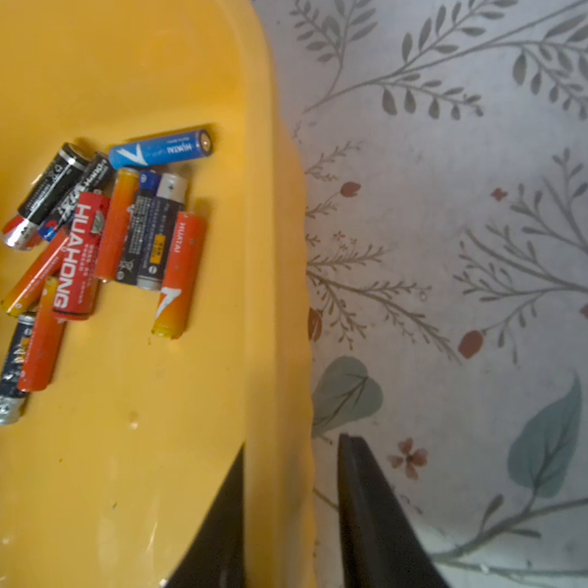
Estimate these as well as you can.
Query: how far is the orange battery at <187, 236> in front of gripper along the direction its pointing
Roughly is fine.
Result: 62 millimeters.
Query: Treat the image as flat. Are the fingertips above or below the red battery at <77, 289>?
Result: Below.
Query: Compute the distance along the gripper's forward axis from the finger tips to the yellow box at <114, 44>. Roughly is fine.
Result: 78 millimeters.
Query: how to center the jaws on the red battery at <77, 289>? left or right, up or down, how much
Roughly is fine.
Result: Left 90 millimeters; up 10 millimeters.
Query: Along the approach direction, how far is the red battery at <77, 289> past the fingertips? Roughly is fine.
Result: 61 millimeters.
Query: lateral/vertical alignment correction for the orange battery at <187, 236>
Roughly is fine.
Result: Left 44 millimeters; up 31 millimeters.
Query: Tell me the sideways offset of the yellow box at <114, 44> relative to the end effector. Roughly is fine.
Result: Left 65 millimeters.
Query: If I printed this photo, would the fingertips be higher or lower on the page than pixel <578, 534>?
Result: Higher.
